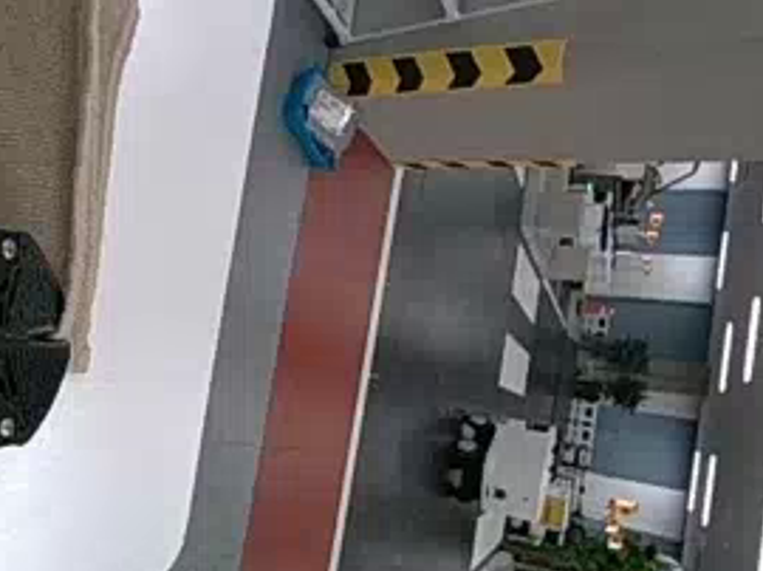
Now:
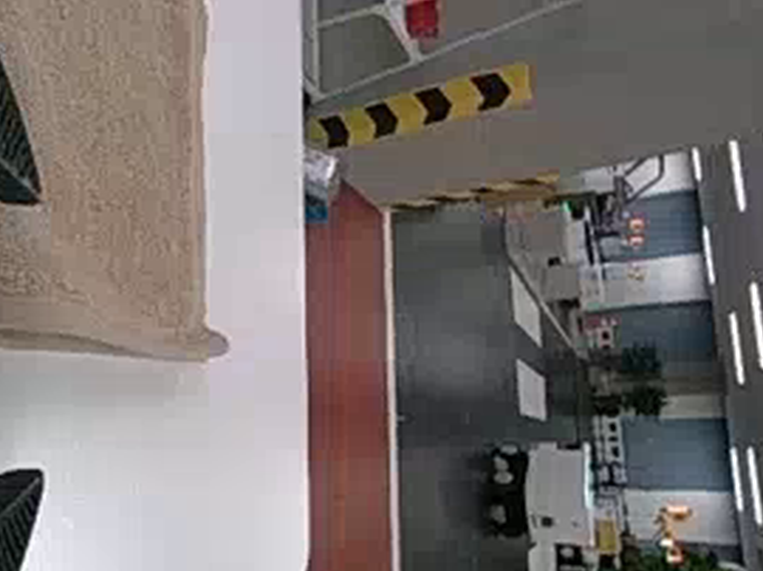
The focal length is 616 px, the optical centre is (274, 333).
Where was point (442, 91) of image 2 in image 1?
[473, 56]
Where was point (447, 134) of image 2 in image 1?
[471, 101]
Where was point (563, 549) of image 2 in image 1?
[512, 520]
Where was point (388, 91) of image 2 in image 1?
[420, 46]
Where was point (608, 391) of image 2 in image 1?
[592, 377]
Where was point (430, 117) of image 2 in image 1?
[457, 81]
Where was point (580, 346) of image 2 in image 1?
[574, 329]
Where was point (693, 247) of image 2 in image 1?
[709, 250]
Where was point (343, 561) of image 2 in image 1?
[290, 502]
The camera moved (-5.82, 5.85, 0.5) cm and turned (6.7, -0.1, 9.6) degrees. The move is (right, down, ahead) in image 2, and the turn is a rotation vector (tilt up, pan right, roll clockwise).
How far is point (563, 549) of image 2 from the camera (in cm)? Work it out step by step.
Same point in image 1: (512, 520)
Lens distortion: small
Corrected for the turn = (512, 520) rotated by (-6.7, 0.1, -9.6) degrees = (558, 557)
Disparity in y = 557 - 549 = 8 px, too small to triangulate
Depth by eye ≈ 746.7 cm
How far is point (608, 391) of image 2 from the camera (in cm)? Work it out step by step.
Same point in image 1: (592, 377)
Lens distortion: small
Corrected for the turn = (592, 377) rotated by (-6.7, 0.1, -9.6) degrees = (606, 395)
Disparity in y = 395 - 391 = 4 px, too small to triangulate
Depth by eye ≈ 1293.0 cm
